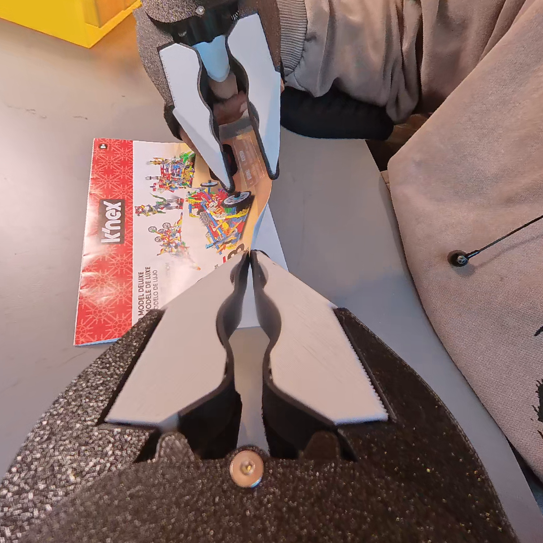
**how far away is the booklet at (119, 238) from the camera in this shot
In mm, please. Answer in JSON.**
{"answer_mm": 206}

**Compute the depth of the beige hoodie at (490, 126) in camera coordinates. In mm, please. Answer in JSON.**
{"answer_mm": 243}

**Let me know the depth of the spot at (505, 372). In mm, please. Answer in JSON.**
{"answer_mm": 206}

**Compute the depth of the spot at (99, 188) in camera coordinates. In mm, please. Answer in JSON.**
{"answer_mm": 226}

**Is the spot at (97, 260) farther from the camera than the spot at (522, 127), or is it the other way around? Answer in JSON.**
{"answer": "spot at (522, 127)"}

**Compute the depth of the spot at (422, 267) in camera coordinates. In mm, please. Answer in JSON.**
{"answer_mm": 262}

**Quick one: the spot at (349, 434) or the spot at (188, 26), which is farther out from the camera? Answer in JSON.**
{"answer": "spot at (188, 26)"}

